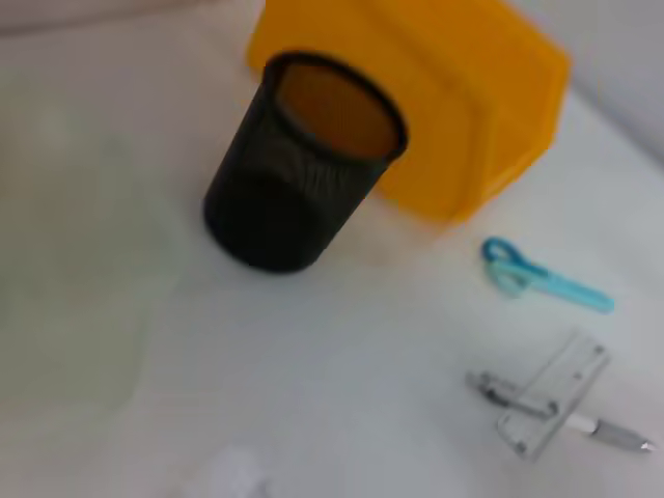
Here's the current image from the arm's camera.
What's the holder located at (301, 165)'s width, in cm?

7.8 centimetres

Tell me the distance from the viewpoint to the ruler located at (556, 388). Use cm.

41.4 centimetres

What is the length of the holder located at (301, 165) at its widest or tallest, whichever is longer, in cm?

12.4 centimetres

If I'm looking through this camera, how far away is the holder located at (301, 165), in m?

0.314 metres

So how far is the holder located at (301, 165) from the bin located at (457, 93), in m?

0.127 metres

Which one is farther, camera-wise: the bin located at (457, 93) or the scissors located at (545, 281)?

the scissors

